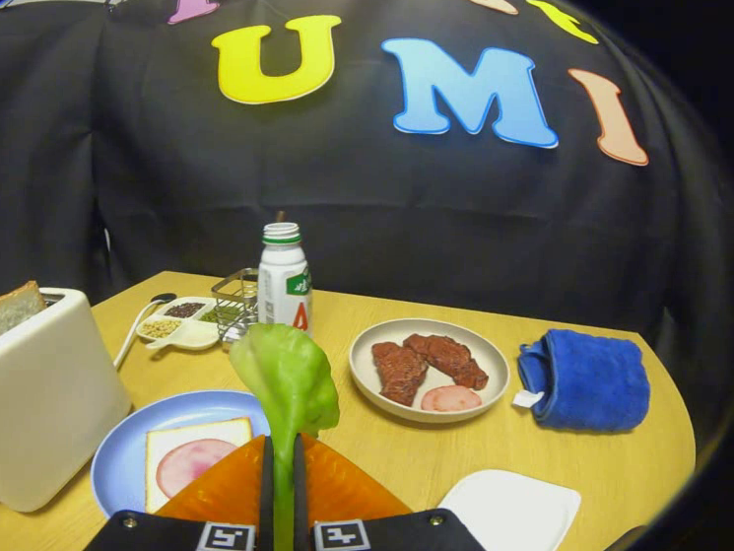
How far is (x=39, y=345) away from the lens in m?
0.14

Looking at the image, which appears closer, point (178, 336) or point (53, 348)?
point (53, 348)

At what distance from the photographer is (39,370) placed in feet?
0.44

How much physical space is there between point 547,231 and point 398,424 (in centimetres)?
54.9

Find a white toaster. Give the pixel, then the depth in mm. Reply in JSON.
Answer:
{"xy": [26, 407], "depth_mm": 109}

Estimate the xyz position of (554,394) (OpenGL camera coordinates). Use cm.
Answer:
(21.2, -13.2, -28.2)

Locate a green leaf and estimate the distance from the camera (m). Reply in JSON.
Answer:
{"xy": [287, 382], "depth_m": 0.145}

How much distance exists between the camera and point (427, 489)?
0.21m

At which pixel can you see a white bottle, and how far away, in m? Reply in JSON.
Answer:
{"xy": [284, 279], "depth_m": 0.313}

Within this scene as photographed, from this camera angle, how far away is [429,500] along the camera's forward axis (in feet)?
0.64

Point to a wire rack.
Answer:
(235, 304)

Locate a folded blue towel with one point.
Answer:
[587,380]

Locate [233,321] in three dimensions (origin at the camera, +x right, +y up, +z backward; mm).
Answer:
(-181, -72, -412)

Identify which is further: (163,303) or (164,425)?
(163,303)

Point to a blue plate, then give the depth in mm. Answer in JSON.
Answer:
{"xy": [124, 451], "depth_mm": 176}

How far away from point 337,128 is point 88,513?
0.76 meters

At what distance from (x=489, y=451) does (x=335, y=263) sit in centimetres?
51.2

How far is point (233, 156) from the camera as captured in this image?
61.6 centimetres

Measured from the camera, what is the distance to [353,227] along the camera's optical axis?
2.127ft

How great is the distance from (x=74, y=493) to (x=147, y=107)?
0.91m

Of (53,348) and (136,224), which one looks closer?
(53,348)

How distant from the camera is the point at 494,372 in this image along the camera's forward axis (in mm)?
365

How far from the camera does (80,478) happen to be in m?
0.14
